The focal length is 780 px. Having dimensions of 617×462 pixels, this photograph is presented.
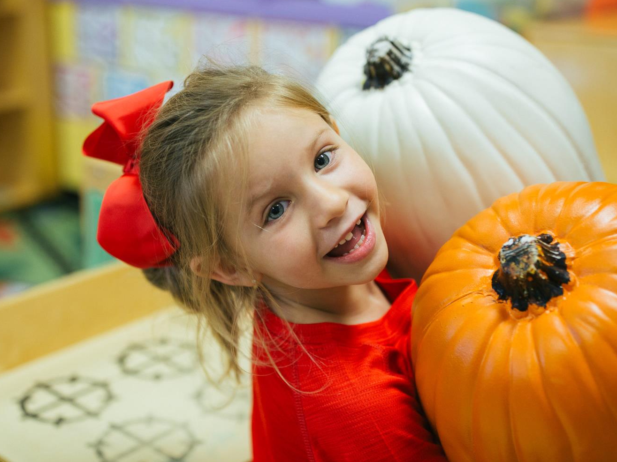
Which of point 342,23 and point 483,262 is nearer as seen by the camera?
point 483,262

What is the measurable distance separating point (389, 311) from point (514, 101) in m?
0.29

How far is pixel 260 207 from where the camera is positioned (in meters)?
0.81

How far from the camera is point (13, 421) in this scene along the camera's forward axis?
3.97ft

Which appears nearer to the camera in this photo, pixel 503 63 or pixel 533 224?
pixel 533 224

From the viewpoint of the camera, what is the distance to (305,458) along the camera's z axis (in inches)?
34.2

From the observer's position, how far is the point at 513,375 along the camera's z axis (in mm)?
689

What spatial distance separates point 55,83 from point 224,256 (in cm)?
358

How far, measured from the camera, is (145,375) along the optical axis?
136cm

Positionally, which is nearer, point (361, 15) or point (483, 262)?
point (483, 262)

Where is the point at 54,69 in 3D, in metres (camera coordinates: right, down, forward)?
(-1.32, -0.84, 4.11)

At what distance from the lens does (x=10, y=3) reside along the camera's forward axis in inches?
152

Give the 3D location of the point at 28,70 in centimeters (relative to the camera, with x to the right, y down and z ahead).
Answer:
(-142, -81, 402)

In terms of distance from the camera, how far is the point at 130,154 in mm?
946

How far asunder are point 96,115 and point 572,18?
1.84 meters

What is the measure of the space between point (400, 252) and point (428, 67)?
0.76ft

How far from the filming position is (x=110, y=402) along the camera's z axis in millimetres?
1271

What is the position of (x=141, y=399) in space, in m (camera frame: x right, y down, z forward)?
(-0.27, 0.28, 1.28)

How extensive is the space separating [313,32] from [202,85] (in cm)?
222

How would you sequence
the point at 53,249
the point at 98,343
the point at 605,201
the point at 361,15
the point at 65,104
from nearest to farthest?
the point at 605,201 → the point at 98,343 → the point at 361,15 → the point at 53,249 → the point at 65,104

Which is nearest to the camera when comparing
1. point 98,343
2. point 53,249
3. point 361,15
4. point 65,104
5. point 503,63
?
point 503,63

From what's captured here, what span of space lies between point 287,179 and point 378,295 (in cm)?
26

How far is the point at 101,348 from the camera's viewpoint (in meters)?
1.45
